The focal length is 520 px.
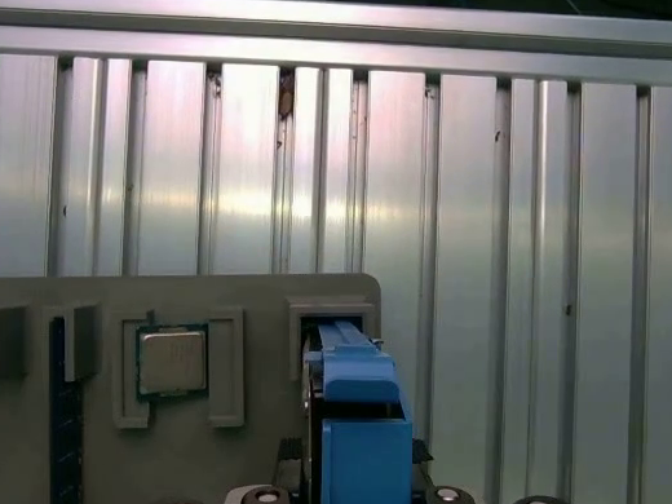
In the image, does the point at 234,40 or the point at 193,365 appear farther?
the point at 234,40

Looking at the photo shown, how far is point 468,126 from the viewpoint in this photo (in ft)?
0.940

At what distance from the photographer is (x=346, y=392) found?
118 millimetres

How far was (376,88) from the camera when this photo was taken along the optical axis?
0.283 m

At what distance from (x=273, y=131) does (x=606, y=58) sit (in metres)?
0.191

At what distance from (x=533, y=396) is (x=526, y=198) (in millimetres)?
109

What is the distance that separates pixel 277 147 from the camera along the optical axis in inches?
11.00

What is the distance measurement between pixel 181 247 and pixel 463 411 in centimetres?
17.6

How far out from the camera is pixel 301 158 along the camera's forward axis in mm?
279

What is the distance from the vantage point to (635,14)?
119.3cm

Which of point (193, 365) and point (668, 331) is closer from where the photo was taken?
point (193, 365)

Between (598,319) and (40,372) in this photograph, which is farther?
(598,319)

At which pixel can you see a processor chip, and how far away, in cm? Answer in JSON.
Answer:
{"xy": [173, 361], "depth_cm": 25.1}

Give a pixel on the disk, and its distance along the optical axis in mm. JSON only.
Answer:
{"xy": [361, 438], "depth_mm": 114}

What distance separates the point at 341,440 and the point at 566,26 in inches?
10.78

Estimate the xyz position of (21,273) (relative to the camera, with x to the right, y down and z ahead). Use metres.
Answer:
(-0.168, 0.011, 0.265)

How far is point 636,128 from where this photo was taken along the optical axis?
11.62 inches

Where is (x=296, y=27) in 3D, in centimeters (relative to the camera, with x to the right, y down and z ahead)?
(-2.2, -12.3, 28.2)

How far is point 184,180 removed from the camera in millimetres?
274
